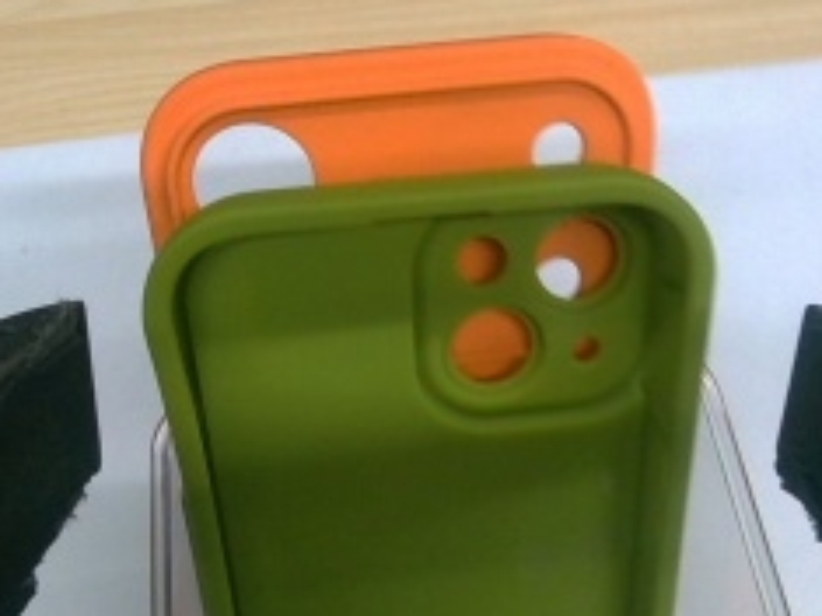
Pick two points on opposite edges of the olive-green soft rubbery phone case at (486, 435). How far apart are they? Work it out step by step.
Physical span ≈ 7.6 cm
Endpoints: (176, 435), (690, 435)
Span in pixels = 690 − 176 = 514 px
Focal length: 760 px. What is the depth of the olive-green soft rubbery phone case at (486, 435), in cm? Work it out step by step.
Distance = focal length × physical span ÷ span in pixels = 760 × 7.6 ÷ 514 = 11.2 cm
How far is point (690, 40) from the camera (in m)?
0.29
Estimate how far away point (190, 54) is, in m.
0.29
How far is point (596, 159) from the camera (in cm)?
10.3
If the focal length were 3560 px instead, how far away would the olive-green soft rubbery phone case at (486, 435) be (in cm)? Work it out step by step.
Distance = focal length × physical span ÷ span in pixels = 3560 × 7.6 ÷ 514 = 52.6 cm
